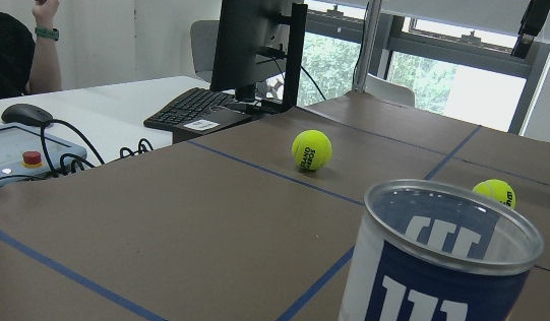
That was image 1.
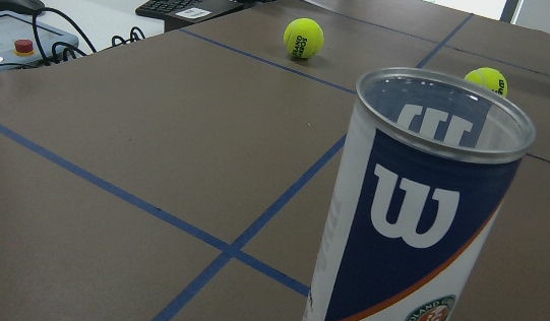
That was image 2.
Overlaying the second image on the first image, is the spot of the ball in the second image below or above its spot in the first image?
above

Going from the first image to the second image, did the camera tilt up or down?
down

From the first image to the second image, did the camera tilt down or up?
down

